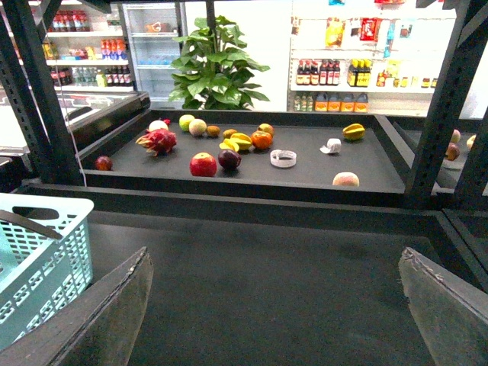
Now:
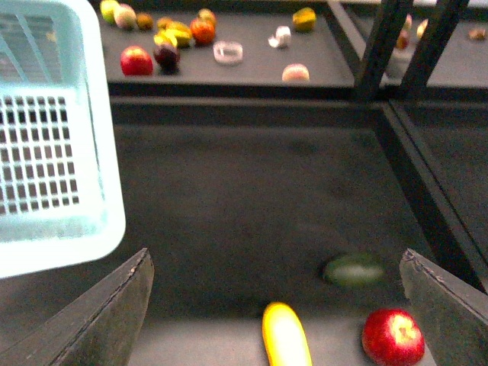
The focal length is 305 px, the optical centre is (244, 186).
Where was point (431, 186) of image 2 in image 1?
out of view
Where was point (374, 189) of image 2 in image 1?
hidden
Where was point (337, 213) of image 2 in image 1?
[391, 324]
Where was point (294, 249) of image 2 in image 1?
[344, 361]
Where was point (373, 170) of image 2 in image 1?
hidden
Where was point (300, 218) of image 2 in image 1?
[351, 326]
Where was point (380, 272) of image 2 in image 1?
out of view
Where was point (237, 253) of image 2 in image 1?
[282, 357]
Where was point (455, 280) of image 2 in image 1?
on the gripper
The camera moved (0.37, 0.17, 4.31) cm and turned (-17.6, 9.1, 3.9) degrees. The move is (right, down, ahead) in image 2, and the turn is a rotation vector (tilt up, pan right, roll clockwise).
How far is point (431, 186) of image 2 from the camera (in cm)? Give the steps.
Match in image 1: out of view, so can't triangulate
Depth by eye ≈ 59.4 cm
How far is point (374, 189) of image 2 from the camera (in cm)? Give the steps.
Match in image 1: hidden, so can't triangulate
Depth by eye ≈ 65.9 cm
